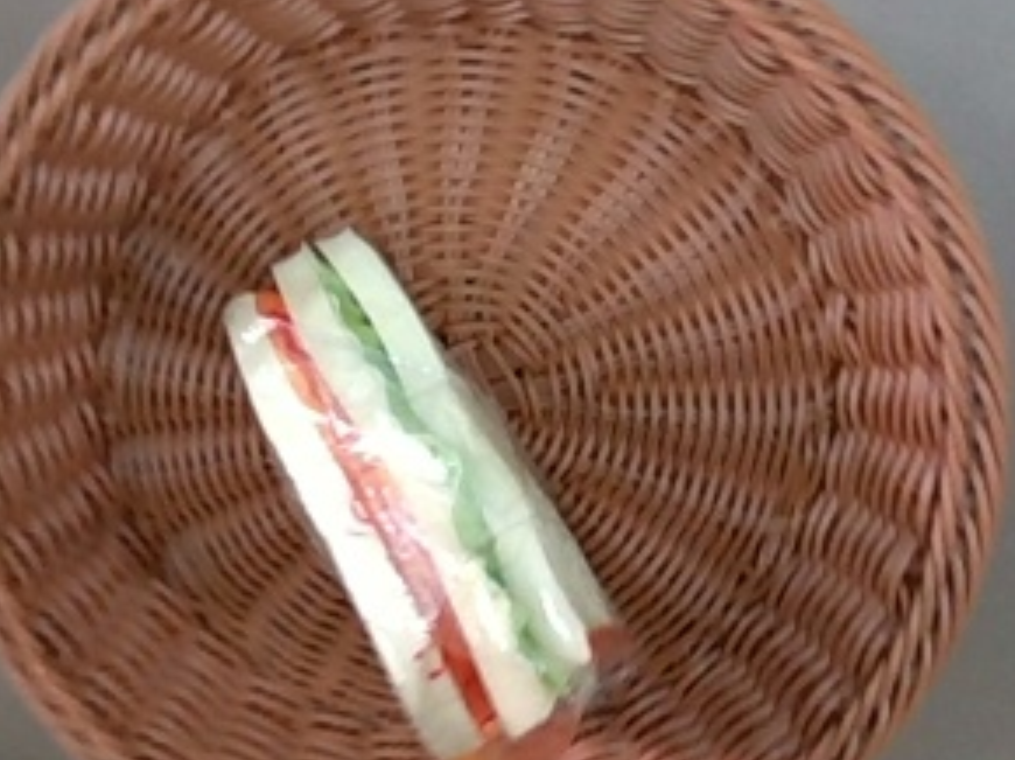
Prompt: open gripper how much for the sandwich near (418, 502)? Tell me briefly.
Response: The sandwich near (418, 502) has a width of 5.1 cm.

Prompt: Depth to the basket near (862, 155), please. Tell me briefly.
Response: The z-distance from the camera to the basket near (862, 155) is 34.7 cm.

